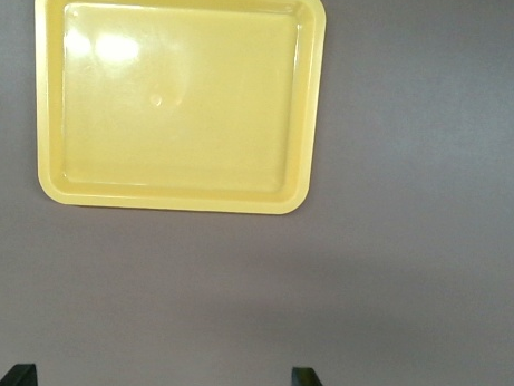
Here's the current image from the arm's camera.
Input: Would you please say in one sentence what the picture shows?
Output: The picture shows an empty yellow tray on a grey surface, with two dark gripper tips at the bottom edge.
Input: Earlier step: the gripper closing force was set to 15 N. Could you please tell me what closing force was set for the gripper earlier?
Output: It was 15 N.
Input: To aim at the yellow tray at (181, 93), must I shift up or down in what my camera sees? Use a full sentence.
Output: In the camera picture, the jaws need to travel toward the yellow tray at (181, 93) by going up.
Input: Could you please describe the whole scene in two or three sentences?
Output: A shallow yellow tray with rounded corners lies on a plain grey surface, towards the upper left of the view. The tray looks empty, and bright light is reflected in its glossy base. Two dark tips, probably the gripper's fingers, show at the bottom edge.
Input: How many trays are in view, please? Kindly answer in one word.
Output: One
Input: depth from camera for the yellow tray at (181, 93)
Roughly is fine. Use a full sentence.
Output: The distance between the lens and the yellow tray at (181, 93) is 54 cm.
